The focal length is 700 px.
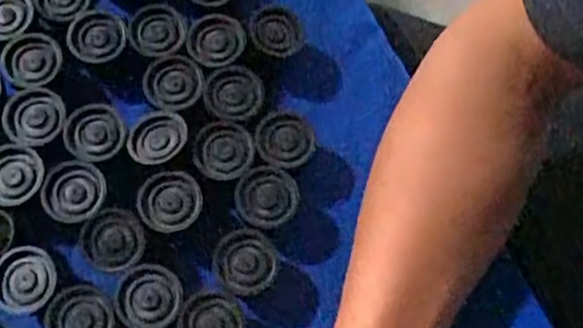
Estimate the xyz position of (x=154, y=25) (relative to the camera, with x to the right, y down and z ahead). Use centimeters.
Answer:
(-8.2, -8.3, 41.7)

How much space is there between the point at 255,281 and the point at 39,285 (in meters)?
0.113

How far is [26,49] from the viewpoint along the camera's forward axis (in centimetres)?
40.3

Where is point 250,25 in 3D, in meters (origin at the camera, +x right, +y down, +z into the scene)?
(-0.025, -0.084, 0.422)

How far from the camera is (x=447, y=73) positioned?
1.297 ft

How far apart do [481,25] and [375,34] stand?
8.1 centimetres

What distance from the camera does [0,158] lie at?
0.385m

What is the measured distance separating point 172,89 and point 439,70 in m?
0.154

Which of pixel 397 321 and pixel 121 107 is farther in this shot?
pixel 121 107

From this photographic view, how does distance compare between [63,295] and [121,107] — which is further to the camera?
[121,107]

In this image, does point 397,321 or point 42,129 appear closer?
point 397,321

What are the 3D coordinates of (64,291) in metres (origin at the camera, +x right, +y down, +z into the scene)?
(-0.118, 0.067, 0.366)

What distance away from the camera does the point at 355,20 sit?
17.92 inches

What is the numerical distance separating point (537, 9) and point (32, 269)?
0.954 feet

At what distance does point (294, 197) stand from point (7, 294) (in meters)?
0.160

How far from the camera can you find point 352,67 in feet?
1.454

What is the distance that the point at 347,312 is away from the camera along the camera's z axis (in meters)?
0.358

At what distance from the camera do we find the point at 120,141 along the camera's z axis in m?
0.396

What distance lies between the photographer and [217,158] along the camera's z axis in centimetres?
39.9

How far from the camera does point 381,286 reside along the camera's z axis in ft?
1.169
